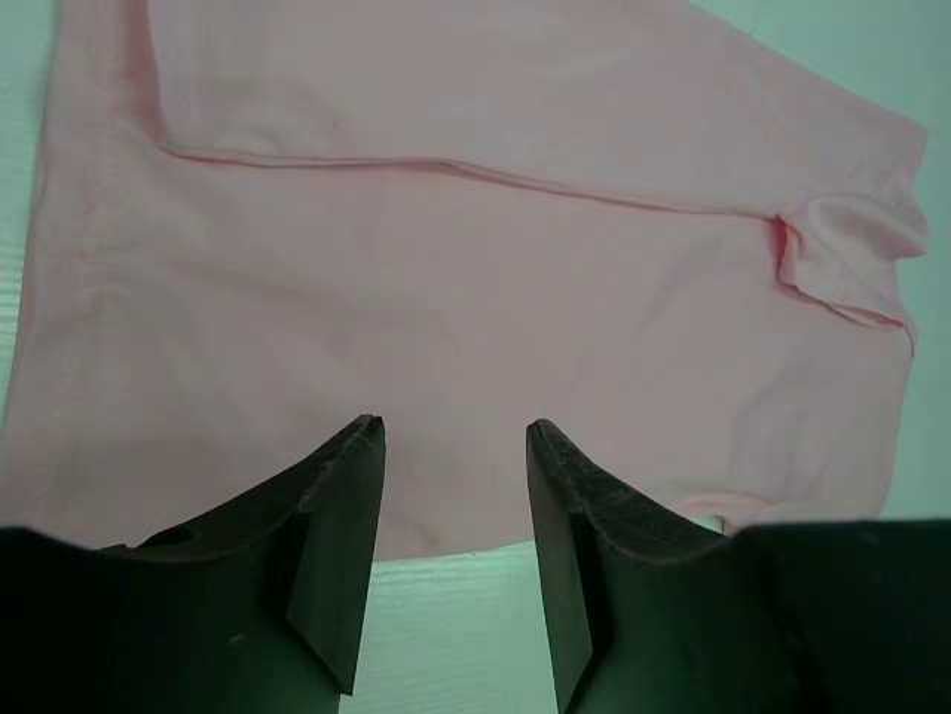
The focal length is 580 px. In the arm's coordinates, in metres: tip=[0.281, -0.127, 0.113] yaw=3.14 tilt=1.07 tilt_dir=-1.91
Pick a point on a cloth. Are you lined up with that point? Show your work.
Cloth: pixel (464, 222)
Spot straight below the gripper: (337, 425)
Error right in the image ≈ 0.057 m
Error up in the image ≈ 0.092 m
Image right, in the arm's axes = (cos(yaw), sin(yaw)) = (cos(3.14), sin(3.14)) = (-1.000, 0.002)
Image up, in the arm's axes = (-sin(yaw), cos(yaw)) = (-0.002, -1.000)
Move = error right × image right + error up × image up = 0.057 × (-1.000, 0.002) + 0.092 × (-0.002, -1.000) = (-0.057, -0.092) m
Goal = tip + move = (0.281, -0.127) + (-0.057, -0.092) = (0.224, -0.219) m
Distance to move = √((-0.057)² + (-0.092)²) = 0.108 m
Lined up (within 0.02 m)? 0.108 ≥ 0.02, so no
